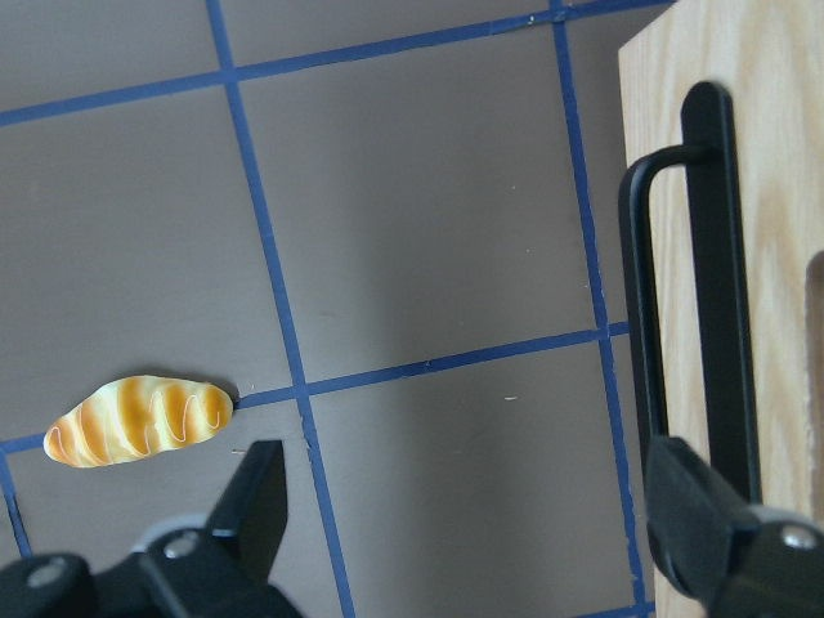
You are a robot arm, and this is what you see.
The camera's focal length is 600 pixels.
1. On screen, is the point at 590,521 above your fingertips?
no
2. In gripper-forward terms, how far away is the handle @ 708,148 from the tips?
about 0.118 m
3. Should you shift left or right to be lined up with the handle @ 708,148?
right
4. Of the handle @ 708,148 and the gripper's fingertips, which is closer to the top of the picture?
the handle @ 708,148
